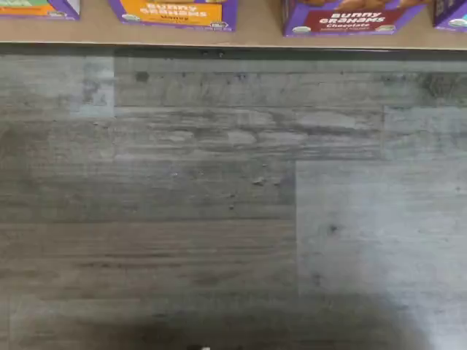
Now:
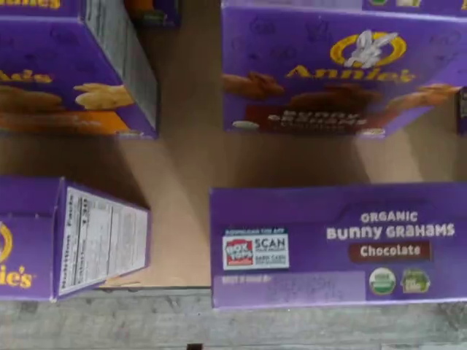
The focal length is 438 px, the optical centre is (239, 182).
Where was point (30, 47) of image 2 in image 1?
out of view
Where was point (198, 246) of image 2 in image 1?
[267, 19]
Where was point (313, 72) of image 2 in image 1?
out of view
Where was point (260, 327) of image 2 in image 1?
[301, 94]
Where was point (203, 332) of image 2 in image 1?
[263, 98]
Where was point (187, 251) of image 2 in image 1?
[260, 22]
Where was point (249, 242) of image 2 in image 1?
out of view
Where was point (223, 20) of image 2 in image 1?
out of view
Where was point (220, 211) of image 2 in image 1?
out of view
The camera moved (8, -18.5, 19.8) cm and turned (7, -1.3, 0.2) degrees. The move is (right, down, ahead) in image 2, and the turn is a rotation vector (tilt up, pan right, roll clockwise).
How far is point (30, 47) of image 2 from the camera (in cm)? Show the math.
Same point in image 1: out of view, so can't triangulate
Depth by eye ≈ 20.1 cm
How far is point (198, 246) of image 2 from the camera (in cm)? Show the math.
Same point in image 1: (267, 19)
Lens distortion: small
Corrected for the turn = (267, 19) rotated by (-7, 1.3, -0.2) degrees = (275, 77)
Parallax in y = 77 - 246 = -169 px
Pixels from centre = 77 - 182 = -105 px
Depth = (focal length × move down - pixels from centre × move ahead) / parallax = (438 × (-18.5) - (-105) × 19.8) / (-169) = (-8103 - (-2079)) / (-169) = -6024 / (-169) = 35.6 cm
